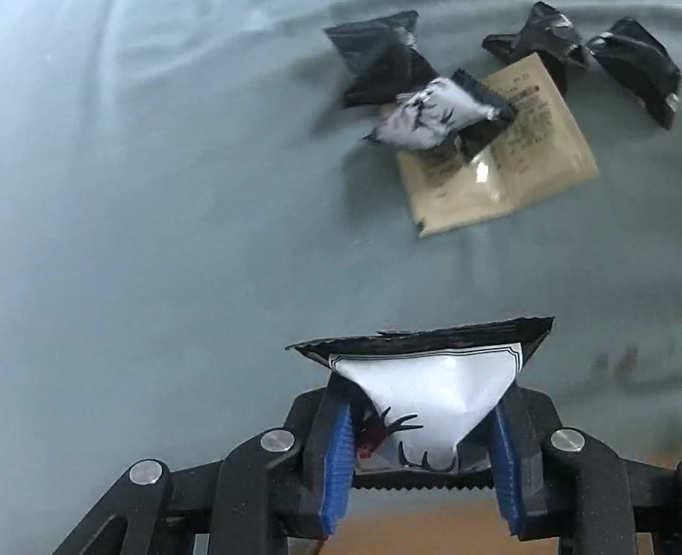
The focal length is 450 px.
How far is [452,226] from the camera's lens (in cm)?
20.8

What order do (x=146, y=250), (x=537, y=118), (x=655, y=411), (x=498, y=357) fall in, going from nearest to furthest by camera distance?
(x=498, y=357) < (x=655, y=411) < (x=537, y=118) < (x=146, y=250)

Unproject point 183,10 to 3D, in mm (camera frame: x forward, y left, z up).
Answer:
(280, 128, 193)

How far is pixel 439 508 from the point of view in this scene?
176 mm

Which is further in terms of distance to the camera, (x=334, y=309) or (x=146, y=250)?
(x=146, y=250)

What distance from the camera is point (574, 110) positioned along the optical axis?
0.213 m

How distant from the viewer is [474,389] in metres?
0.091

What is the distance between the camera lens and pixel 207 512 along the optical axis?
2.83 inches

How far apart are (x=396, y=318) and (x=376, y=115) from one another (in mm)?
108

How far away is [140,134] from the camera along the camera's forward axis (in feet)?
0.829

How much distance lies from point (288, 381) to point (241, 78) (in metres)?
0.177

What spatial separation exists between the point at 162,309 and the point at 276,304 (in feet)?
0.207

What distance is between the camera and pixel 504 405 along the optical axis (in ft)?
0.289

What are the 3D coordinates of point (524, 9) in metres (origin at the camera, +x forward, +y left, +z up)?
(0.236, -0.114, 0.175)

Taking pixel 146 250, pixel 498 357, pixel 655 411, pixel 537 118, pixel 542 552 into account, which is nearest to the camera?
pixel 498 357

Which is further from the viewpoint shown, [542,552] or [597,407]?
[597,407]

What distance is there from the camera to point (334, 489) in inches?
2.98

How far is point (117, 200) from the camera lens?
24.3cm

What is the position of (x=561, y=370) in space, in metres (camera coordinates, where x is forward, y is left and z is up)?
(0.184, -0.099, -0.045)

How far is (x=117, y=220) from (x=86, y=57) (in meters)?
0.164

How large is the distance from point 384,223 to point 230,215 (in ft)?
0.264

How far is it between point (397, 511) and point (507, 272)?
12.2cm
